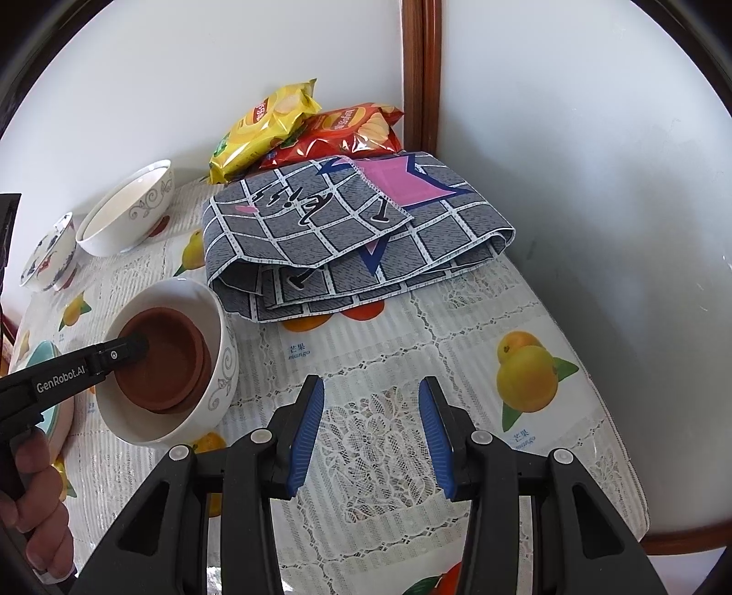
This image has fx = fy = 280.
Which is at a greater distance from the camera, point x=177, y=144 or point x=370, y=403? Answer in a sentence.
Looking at point x=177, y=144 and point x=370, y=403, the one further back is point x=177, y=144.

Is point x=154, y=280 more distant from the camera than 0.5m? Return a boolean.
false

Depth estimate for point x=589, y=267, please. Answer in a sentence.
The camera depth at point x=589, y=267 is 0.266m.

